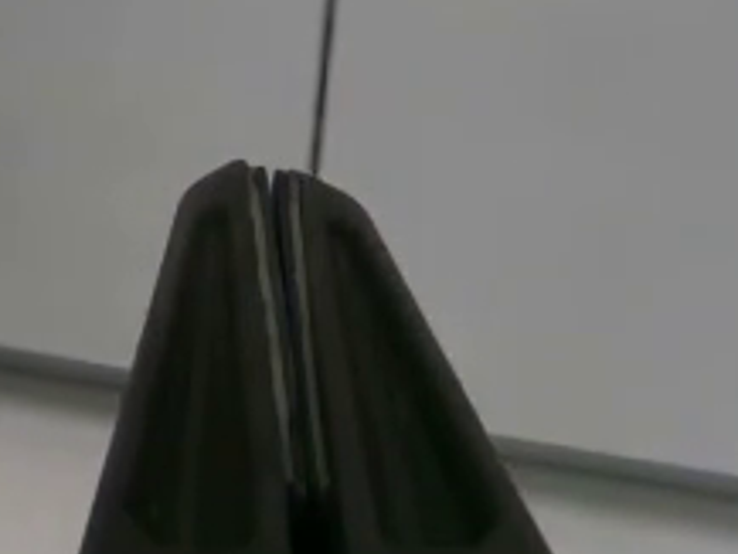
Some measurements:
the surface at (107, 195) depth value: 635mm.
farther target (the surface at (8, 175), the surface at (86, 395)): The surface at (86, 395).
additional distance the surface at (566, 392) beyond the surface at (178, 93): 186mm.
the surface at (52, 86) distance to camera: 568mm.
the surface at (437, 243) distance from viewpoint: 645mm.
